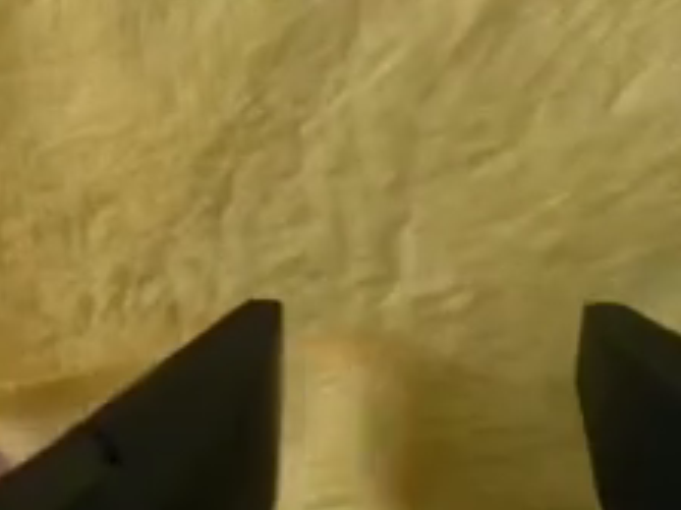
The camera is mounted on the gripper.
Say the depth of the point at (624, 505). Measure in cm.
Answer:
about 9.1 cm
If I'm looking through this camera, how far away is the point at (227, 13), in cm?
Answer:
about 14.7 cm
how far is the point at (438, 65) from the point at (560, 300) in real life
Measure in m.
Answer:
about 0.038 m
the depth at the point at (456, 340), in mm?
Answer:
about 133 mm
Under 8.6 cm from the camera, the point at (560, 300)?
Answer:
no
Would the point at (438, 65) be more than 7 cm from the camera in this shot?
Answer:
yes
